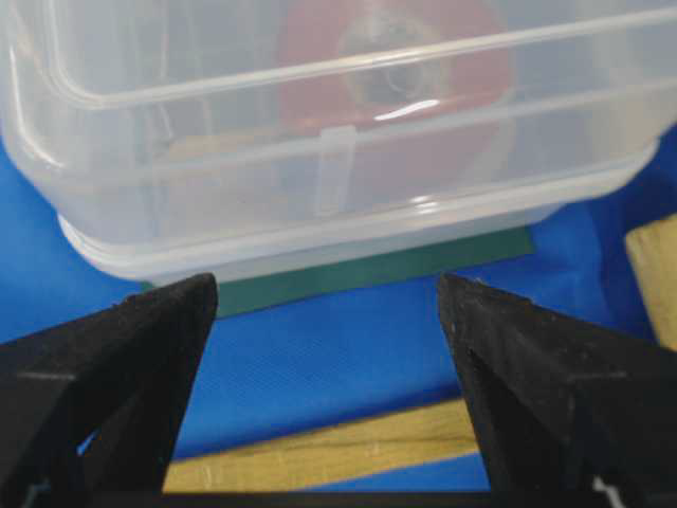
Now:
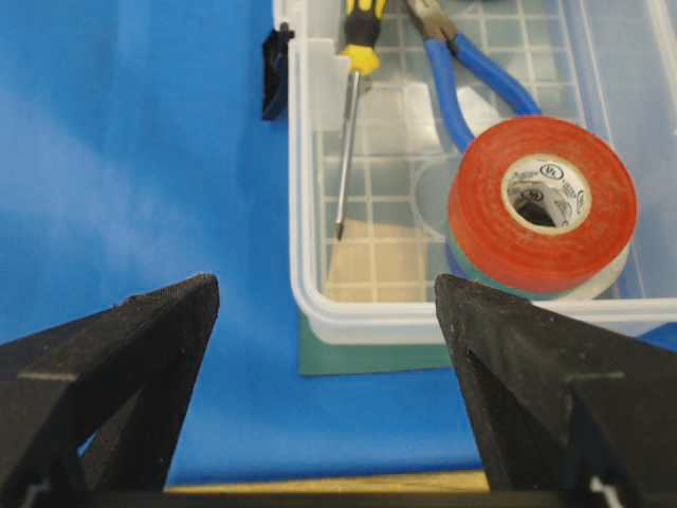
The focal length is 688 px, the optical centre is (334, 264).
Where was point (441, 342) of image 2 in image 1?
[311, 266]
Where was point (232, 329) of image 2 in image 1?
[59, 293]
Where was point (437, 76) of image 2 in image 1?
out of view
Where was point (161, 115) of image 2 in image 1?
out of view
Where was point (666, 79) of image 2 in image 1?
out of view
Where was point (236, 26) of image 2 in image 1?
out of view
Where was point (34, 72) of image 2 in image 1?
out of view
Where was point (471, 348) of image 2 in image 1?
on the gripper
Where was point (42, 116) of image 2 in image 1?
out of view
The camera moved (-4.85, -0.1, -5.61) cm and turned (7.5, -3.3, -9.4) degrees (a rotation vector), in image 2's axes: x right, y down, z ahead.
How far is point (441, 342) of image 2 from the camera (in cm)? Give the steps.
In image 1: (311, 266)
Lens distortion: small
Corrected for the turn = (311, 266) rotated by (-7.5, 3.3, 9.4) degrees = (343, 356)
Shift in x = 343 - 441 = -98 px
Pixels from centre = 343 - 334 = 9 px
Depth = (focal length * move right - pixels from centre * move ahead) / shift = (688 * (-4.85) - 9 * (-5.61)) / (-98) = (-3336.8 - (-50.49)) / (-98) = -3286.31 / (-98) = 33.5 cm
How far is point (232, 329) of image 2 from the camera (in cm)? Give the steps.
In image 1: (59, 293)
Lens distortion: small
Corrected for the turn = (59, 293) rotated by (-7.5, 3.3, 9.4) degrees = (93, 340)
Shift in x = 93 - 232 = -139 px
Pixels from centre = 93 - 334 = -241 px
Depth = (focal length * move right - pixels from centre * move ahead) / shift = (688 * (-4.85) - (-241) * (-5.61)) / (-139) = (-3336.8 - 1352.01) / (-139) = -4688.81 / (-139) = 33.7 cm
